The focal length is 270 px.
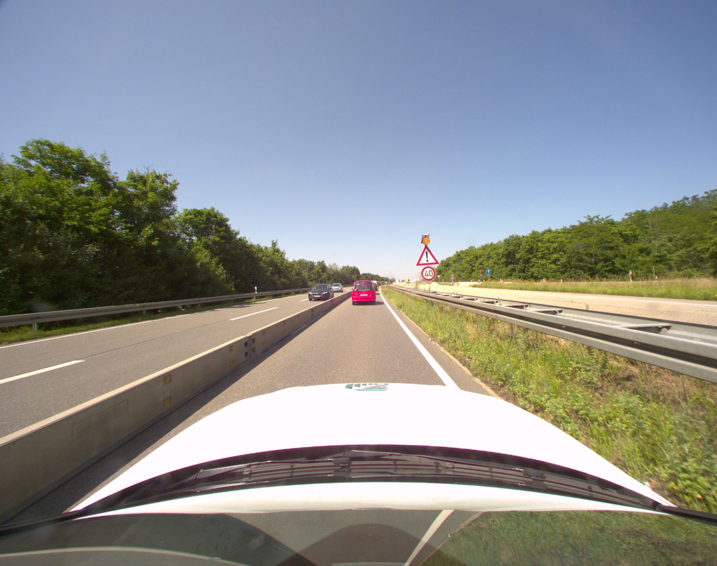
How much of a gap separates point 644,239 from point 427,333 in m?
53.5

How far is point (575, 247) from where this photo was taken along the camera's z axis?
133 ft

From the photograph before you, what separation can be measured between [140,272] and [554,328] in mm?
17891

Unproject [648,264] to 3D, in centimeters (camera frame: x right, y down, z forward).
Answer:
(4298, -247, 4047)

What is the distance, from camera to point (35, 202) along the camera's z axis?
35.3 feet

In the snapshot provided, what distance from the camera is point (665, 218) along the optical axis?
40.5 metres

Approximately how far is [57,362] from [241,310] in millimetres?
10674

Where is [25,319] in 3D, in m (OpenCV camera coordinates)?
(-10.33, 1.14, 8.20)

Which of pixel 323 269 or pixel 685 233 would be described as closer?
pixel 685 233

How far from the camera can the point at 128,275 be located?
13658 mm

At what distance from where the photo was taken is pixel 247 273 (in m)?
29.0

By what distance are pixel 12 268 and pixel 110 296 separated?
10.9 feet

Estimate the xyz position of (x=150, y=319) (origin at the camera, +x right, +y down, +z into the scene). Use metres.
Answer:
(-9.81, 1.75, 12.35)

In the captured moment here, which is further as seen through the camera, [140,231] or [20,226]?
[140,231]

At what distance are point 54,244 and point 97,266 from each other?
198 centimetres

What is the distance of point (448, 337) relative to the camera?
6.23m

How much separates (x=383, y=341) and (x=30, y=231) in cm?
1430

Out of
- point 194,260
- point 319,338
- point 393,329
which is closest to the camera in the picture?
point 319,338

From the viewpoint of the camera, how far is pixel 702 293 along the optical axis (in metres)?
11.8

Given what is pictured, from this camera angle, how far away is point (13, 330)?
955 cm

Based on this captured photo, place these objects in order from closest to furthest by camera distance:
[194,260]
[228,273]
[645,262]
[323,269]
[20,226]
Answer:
[20,226]
[194,260]
[228,273]
[645,262]
[323,269]

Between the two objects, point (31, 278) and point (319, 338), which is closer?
point (319, 338)

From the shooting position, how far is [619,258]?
126 feet
